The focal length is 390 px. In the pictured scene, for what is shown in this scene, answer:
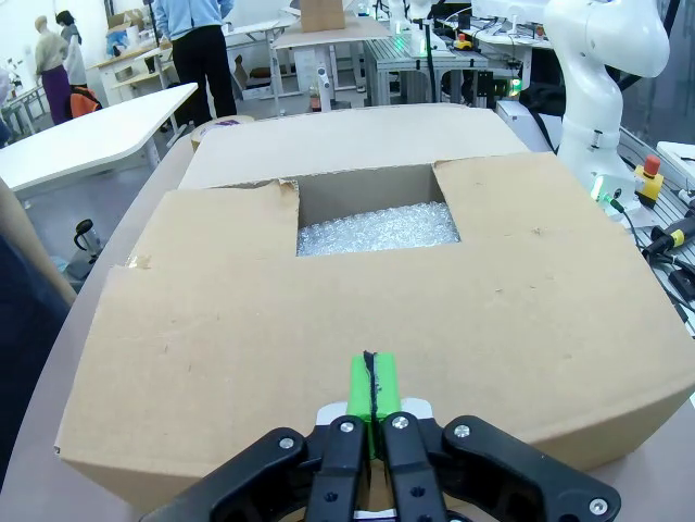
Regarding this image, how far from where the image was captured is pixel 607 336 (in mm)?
164

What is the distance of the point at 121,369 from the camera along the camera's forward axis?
17.6 centimetres

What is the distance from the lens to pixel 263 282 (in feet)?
0.706

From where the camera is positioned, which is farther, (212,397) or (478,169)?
(478,169)

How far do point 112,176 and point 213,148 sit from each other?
2.986m

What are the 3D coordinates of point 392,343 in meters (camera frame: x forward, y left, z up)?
(0.170, -0.021, -0.034)

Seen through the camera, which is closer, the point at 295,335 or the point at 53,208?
the point at 295,335

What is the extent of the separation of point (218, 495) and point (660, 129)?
3848 mm

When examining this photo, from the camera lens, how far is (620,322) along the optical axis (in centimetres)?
16.8

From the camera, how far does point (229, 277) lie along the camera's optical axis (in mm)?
220

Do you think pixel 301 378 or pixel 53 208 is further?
pixel 53 208

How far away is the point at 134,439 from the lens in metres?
0.146

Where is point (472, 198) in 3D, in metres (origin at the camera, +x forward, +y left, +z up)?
(0.282, -0.096, 0.050)

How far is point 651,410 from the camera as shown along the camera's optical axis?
0.483 ft

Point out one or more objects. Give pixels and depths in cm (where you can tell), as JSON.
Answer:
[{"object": "bubble wrap", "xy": [379, 226]}, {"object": "box", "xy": [520, 283], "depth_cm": 18.8}]

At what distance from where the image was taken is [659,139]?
98.55 inches

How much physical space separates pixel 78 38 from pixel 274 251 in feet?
16.788

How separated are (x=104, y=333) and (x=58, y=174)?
2.799 ft
